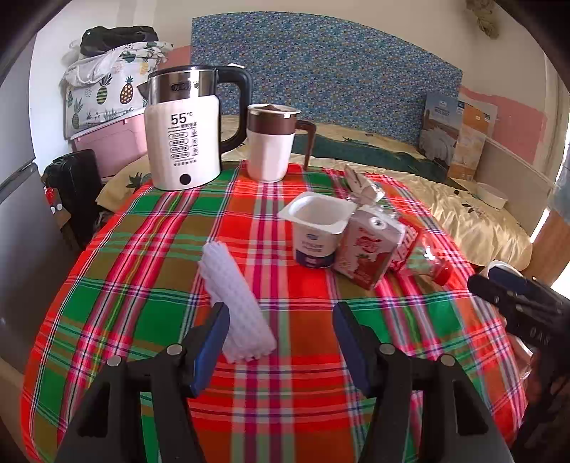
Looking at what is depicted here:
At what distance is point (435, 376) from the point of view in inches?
2.19

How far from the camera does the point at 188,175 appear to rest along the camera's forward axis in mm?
337

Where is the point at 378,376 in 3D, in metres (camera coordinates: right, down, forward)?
(0.034, 0.045, 0.062)

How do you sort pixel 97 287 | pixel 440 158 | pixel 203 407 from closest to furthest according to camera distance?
pixel 203 407
pixel 97 287
pixel 440 158

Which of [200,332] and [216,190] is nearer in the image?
[200,332]

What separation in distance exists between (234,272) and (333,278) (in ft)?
0.34

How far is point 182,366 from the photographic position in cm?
6.6

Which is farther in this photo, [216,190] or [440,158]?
[440,158]

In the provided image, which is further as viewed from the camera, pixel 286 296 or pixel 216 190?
pixel 216 190

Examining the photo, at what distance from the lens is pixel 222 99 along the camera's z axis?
3.917 ft

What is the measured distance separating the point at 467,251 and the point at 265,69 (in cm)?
148.1

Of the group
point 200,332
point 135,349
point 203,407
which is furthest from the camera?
point 135,349

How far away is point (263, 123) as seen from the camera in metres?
0.31

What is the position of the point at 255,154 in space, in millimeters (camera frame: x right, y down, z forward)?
(-47, -164, 351)

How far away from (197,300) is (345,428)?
0.549 feet

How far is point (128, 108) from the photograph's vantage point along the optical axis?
63.8 centimetres

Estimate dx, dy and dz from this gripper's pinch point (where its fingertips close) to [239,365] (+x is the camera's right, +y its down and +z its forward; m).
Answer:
(-0.033, 0.055, 0.018)

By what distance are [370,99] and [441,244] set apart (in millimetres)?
1341

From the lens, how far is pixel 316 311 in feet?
0.63

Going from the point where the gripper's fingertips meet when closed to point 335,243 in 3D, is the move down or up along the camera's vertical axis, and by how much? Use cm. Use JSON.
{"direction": "up", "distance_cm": 4.0}

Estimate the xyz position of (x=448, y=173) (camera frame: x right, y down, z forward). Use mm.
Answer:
(1021, -467, 1002)

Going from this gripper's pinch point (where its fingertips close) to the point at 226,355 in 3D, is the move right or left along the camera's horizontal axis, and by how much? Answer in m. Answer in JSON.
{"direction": "left", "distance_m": 0.042}

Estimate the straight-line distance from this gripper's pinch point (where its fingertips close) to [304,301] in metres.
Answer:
0.07

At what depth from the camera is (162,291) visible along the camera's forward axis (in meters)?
0.19

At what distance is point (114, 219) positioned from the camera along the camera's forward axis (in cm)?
26.7

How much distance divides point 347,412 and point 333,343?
6.2 centimetres

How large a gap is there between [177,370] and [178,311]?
12.8 centimetres
